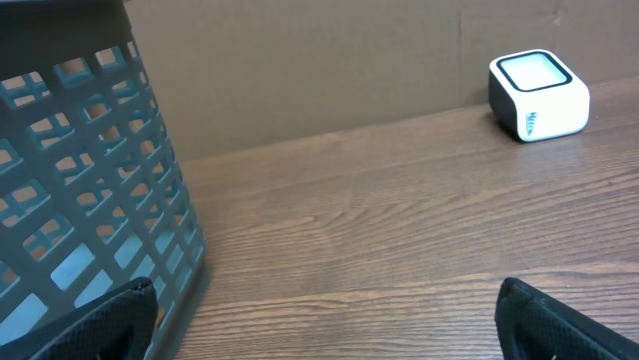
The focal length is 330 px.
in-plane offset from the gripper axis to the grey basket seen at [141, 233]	Left: 14 centimetres / down: 8 centimetres
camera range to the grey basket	25 centimetres
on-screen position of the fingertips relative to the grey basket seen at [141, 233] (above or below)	Below
